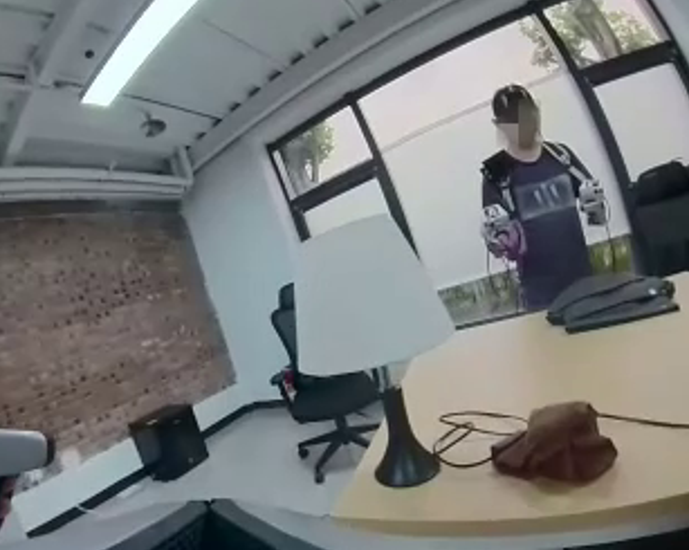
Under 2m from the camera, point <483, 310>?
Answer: no
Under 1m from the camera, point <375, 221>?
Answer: yes
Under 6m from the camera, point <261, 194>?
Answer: yes
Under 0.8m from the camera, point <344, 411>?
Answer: no
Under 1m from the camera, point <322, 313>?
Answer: yes
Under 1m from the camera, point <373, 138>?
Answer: no
